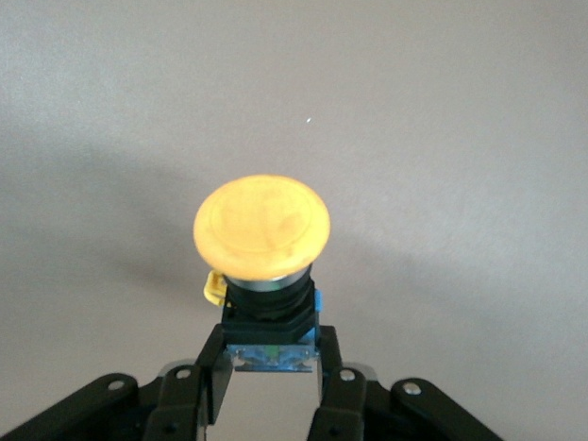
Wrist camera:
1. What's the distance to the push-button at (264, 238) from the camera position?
From the look of it, the push-button at (264, 238) is 0.10 m from the camera.
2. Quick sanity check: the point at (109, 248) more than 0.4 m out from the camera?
no
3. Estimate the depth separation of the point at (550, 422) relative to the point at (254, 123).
In this image, the point at (550, 422) is behind the point at (254, 123) by roughly 0.04 m.
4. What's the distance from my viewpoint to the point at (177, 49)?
Relative to the camera, the point at (177, 49) sits at a depth of 0.24 m.
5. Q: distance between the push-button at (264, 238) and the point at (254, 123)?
Measured in 3D, the distance from the push-button at (264, 238) to the point at (254, 123) is 0.16 m.
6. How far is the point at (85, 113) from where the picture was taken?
The camera depth at the point at (85, 113) is 0.24 m.
